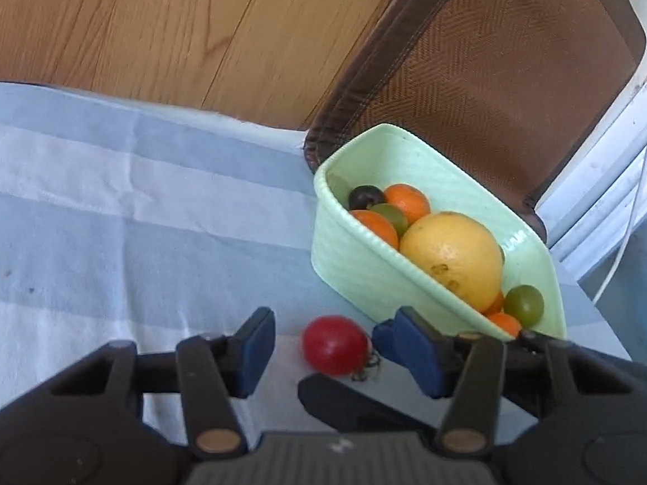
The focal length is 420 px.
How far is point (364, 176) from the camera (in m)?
0.30
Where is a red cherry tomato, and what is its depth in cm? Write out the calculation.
Pixel: (335, 343)
Edges: (302, 345), (369, 345)
Span in the image = 369 - 302 = 67 px
Actual span ~ 2.8 cm
Distance from the camera = focal length * actual span / span in the image = 420 * 2.8 / 67 = 17.6 cm
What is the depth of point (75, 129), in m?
0.21
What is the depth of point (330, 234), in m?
0.20
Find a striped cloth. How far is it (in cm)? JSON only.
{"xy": [50, 225], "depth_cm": 15.4}
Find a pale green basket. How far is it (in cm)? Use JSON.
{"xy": [350, 258], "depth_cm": 20.1}
